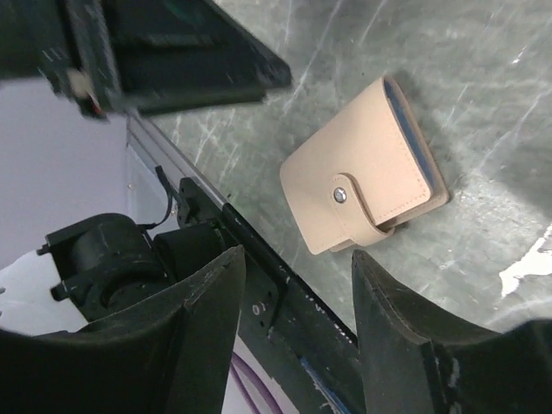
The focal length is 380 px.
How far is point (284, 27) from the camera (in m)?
0.278
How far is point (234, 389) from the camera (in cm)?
43.5
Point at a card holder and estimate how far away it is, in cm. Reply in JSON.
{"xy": [362, 181], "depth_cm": 22.0}
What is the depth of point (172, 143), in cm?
46.7
